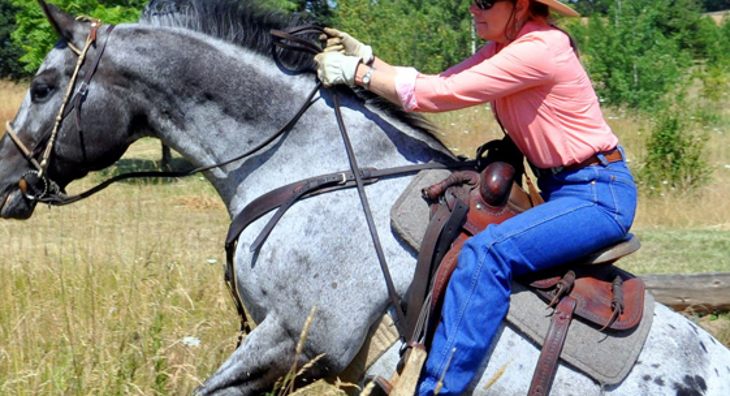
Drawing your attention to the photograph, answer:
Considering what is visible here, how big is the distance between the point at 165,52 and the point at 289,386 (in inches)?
53.1

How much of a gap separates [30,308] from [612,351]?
129 inches

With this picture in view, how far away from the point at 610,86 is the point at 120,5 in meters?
10.9

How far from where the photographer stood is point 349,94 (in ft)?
13.8

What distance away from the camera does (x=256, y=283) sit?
3911 millimetres

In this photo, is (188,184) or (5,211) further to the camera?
(188,184)

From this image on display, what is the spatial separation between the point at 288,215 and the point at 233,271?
0.33 meters

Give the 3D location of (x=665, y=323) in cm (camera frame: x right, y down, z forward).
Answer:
(107, 45, 379)

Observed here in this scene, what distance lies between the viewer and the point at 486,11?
12.9ft

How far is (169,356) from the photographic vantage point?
513 cm

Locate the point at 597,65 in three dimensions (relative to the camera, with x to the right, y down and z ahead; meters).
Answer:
(5.12, -2.89, 23.67)

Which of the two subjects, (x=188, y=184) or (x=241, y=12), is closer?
(x=241, y=12)

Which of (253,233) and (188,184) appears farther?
(188,184)

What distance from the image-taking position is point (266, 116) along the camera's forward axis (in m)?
4.14

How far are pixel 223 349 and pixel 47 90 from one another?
1.79 meters

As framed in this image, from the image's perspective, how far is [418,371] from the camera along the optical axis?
141 inches

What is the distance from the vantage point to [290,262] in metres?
3.86

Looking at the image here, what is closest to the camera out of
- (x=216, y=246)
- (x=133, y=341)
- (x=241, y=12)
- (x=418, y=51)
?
(x=241, y=12)

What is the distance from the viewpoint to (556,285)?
3.73 meters

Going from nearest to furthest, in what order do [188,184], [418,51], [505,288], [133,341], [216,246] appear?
[505,288] → [133,341] → [216,246] → [188,184] → [418,51]

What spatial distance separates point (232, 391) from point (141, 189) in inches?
450

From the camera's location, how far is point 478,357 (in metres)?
3.59

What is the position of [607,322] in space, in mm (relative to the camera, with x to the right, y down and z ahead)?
(831, 426, 3645)
